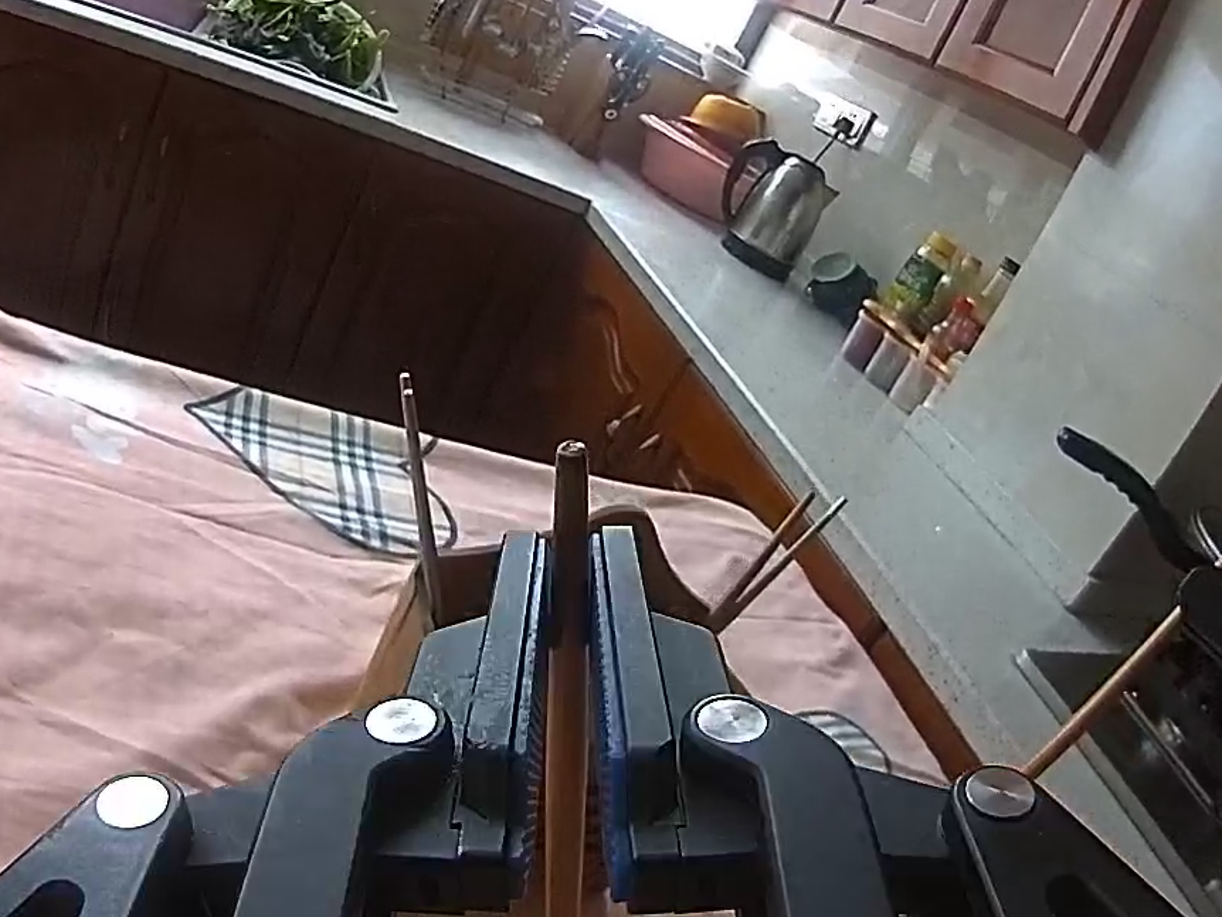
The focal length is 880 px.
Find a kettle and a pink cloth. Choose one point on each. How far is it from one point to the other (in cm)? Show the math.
Kettle: pixel (777, 196), depth ≈ 156.0 cm
Pink cloth: pixel (122, 600), depth ≈ 38.3 cm
Offset across the image ≈ 72.7 cm
Depth offset = 156.0 - 38.3 = 117.7 cm
Straight-line distance = sqrt(offset across the image^2 + depth offset^2) = sqrt(72.7^2 + 117.7^2) = 138.3 cm
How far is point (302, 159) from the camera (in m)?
1.28
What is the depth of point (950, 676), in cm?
60.1
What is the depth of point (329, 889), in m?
0.06
